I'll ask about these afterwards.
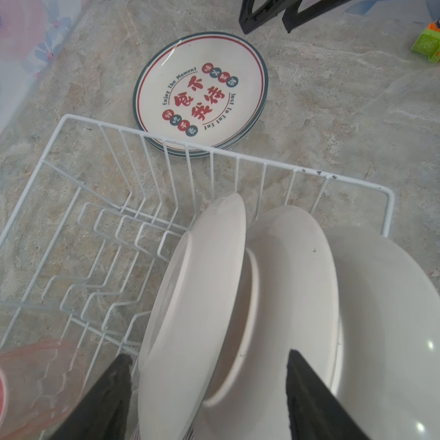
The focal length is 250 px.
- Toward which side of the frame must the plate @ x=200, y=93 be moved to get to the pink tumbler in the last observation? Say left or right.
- left
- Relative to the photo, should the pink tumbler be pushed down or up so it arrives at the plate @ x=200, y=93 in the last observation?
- up
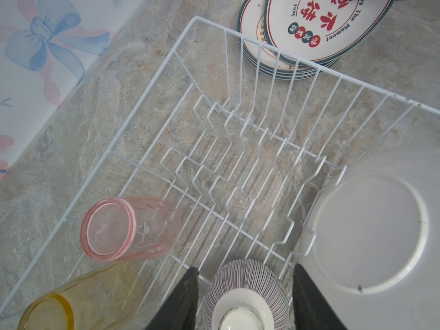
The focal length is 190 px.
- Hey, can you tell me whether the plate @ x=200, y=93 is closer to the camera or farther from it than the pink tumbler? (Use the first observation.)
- farther
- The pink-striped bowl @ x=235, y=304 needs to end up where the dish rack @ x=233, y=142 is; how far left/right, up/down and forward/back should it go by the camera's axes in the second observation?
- left by 0.8 centimetres, up by 18.3 centimetres, forward by 12.3 centimetres
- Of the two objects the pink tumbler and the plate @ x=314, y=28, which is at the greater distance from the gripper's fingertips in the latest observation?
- the plate
